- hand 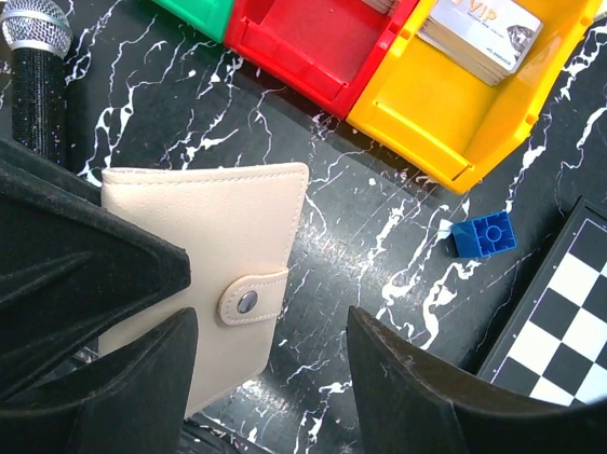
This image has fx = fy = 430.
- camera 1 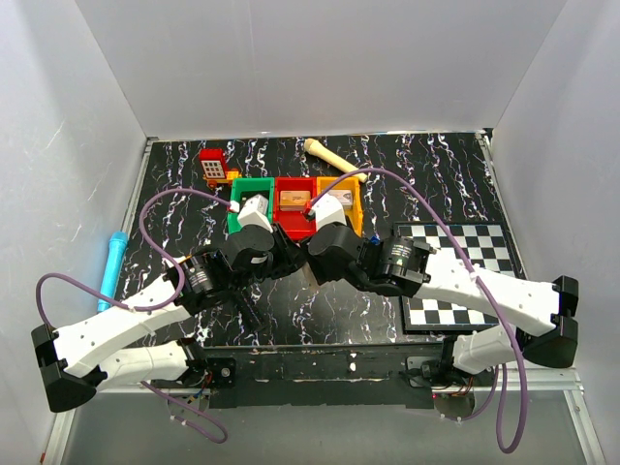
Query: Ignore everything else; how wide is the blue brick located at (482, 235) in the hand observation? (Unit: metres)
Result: 0.03 m
